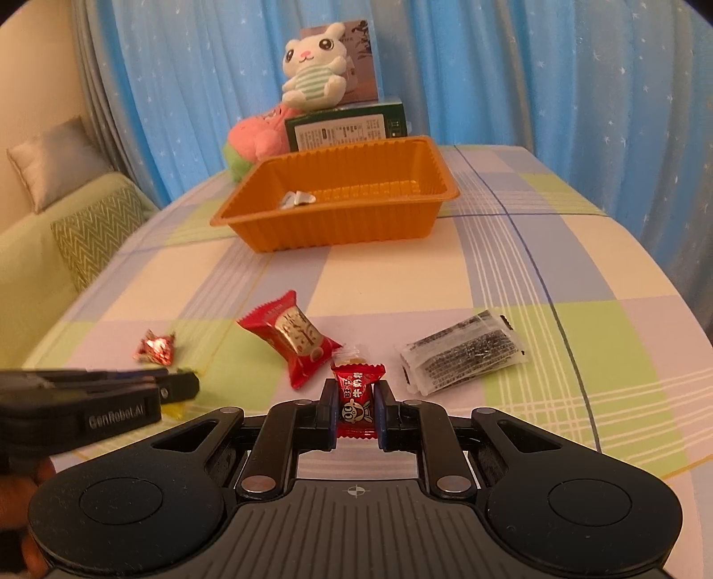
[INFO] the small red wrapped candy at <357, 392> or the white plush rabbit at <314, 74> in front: small red wrapped candy
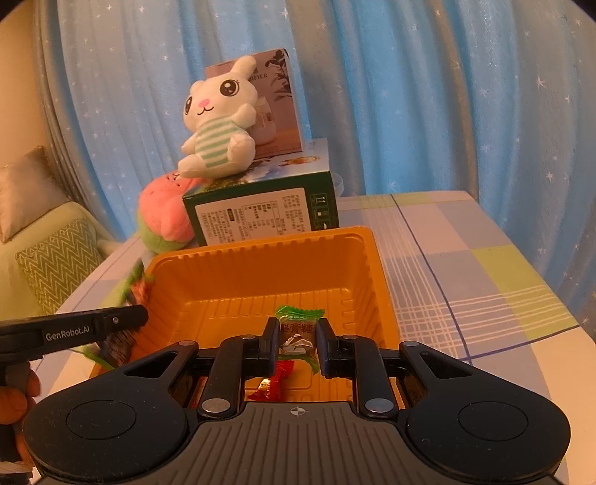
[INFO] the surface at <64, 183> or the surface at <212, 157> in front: surface at <212, 157>
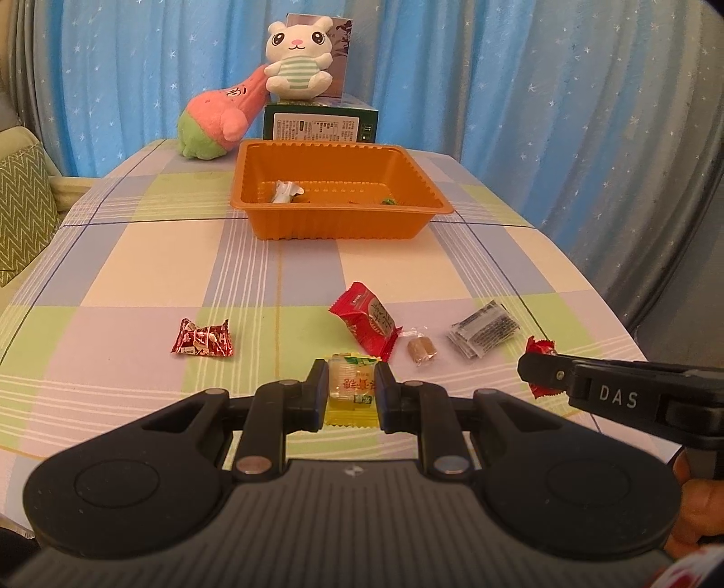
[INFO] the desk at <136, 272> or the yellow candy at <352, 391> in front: yellow candy
